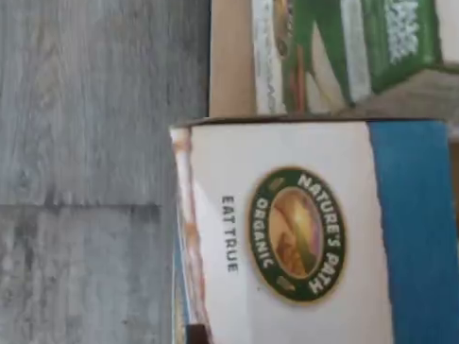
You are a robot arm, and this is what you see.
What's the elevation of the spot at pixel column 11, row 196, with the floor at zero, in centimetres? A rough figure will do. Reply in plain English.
The spot at pixel column 11, row 196 is 0 centimeters above the floor.
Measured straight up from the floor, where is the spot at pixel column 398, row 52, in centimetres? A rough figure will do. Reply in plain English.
Relative to the floor, the height of the spot at pixel column 398, row 52 is 27 centimeters.
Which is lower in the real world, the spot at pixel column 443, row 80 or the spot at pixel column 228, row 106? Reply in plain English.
The one that's lower is the spot at pixel column 228, row 106.
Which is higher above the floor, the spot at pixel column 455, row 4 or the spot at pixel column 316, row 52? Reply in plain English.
The one that's higher is the spot at pixel column 455, row 4.
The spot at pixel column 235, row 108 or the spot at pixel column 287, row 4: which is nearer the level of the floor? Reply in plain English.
The one that's lower is the spot at pixel column 235, row 108.
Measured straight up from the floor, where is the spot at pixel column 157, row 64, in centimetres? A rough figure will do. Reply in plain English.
The spot at pixel column 157, row 64 is 0 centimeters above the floor.
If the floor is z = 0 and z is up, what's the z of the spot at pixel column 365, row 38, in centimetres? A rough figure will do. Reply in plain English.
The spot at pixel column 365, row 38 is 25 centimeters above the floor.
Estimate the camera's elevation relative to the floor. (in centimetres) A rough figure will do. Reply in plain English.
The lens's height over the floor is 42 centimeters.
